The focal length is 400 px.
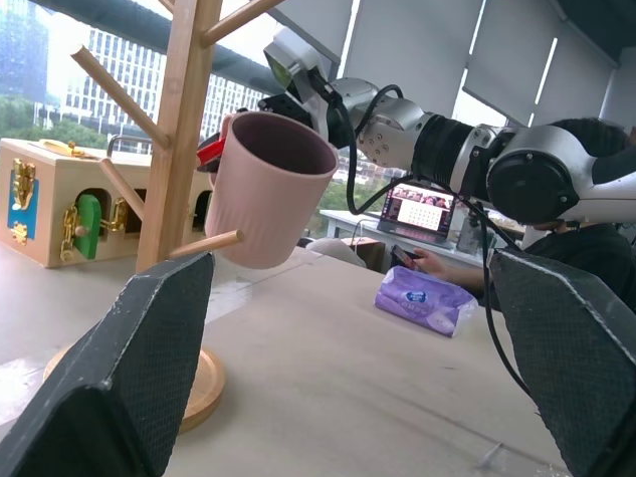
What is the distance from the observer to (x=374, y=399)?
13.91 inches

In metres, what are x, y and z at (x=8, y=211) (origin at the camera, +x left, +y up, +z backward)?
(0.356, 0.031, -0.449)

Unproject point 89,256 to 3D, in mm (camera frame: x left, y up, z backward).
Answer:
(273, -22, -470)

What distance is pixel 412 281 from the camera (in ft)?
1.975

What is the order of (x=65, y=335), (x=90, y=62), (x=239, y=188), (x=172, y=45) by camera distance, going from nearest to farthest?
(x=90, y=62) → (x=172, y=45) → (x=239, y=188) → (x=65, y=335)

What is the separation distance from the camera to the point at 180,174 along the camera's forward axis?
23.9cm

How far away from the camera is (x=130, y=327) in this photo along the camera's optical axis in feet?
0.204

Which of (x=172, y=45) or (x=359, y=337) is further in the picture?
(x=359, y=337)

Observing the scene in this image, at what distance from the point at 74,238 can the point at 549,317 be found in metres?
0.503

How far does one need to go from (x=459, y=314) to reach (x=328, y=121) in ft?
1.112

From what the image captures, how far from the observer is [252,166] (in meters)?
0.261

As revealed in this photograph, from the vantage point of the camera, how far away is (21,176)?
42.0 cm

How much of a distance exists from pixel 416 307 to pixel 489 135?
284 mm

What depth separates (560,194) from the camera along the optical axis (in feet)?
1.022

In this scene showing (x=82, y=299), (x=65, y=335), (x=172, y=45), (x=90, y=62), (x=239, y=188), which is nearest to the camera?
(x=90, y=62)

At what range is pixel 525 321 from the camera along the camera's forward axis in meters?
0.085

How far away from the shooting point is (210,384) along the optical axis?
0.999ft

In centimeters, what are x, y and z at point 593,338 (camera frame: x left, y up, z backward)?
(-4.5, -1.6, -6.4)

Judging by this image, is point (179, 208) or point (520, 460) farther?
point (520, 460)

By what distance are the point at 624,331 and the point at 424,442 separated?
29.2 centimetres

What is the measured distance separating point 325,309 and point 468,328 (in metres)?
0.231

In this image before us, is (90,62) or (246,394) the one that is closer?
(90,62)

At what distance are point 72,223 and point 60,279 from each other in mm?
64
